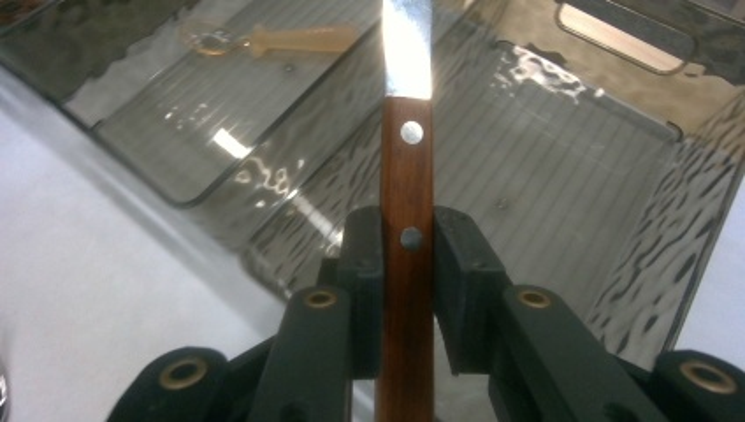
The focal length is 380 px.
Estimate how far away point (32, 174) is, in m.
0.252
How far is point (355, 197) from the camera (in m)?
0.233
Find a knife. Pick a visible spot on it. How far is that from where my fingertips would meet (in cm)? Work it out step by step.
Where the fingertips would meet: at (402, 233), depth ≈ 11.2 cm
Knife: at (406, 166), depth ≈ 8.6 cm
Forward = object depth − fingertip depth = 8.6 − 11.2 = -2.6 cm
Right of the fingertips ≈ -0.1 cm
Down from the fingertips ≈ -1.7 cm
Total distance = √(forward² + right² + down²) = √((-2.6)² + (-0.1)² + (-1.7)²) = 3.1 cm
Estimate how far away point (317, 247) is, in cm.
22.7
